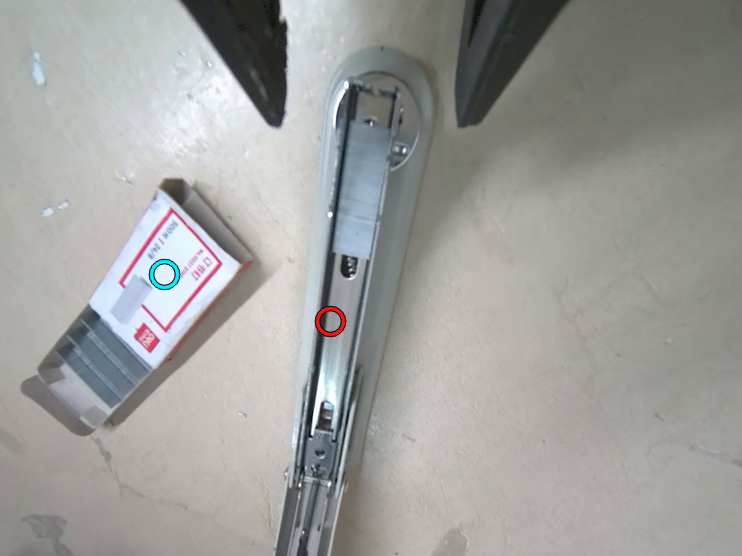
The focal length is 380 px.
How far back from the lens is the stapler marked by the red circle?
Roughly 0.149 m.
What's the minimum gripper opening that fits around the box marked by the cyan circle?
roughly 0.041 m
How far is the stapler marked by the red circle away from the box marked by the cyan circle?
Estimated: 0.070 m.
